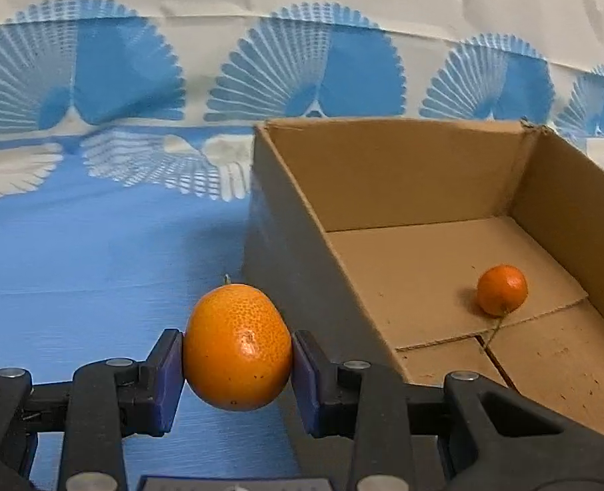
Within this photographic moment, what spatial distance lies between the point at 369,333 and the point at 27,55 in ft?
1.590

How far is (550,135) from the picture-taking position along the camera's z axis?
421 mm

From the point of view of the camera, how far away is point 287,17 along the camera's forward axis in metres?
0.549

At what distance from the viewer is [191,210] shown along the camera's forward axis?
18.29 inches

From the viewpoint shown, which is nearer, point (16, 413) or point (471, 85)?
point (16, 413)

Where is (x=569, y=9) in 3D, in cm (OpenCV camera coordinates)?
(46.7, -38.6, 68.7)

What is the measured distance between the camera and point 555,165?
1.377ft

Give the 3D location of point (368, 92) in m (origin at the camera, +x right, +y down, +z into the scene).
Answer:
(0.091, -0.201, 0.635)

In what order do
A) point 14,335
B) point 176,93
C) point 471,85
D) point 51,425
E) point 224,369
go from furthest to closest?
point 471,85
point 176,93
point 14,335
point 224,369
point 51,425

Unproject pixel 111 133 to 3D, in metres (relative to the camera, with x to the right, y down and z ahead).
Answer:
(-0.221, -0.131, 0.540)

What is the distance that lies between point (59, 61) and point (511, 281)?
500 mm

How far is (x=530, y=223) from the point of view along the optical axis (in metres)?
0.459

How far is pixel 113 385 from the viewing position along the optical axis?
0.089 m

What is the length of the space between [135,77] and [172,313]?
0.302 metres

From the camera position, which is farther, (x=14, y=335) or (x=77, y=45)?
(x=77, y=45)

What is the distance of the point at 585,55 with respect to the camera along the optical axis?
733mm

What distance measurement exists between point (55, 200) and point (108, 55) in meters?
0.179

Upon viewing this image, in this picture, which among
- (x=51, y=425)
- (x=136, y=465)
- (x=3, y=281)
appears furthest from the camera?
(x=3, y=281)

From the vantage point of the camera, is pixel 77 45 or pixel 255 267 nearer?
pixel 255 267

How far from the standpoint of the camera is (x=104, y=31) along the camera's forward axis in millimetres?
485

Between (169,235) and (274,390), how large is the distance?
0.316m

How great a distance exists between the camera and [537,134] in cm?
43.0

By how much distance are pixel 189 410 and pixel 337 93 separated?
1.485 feet
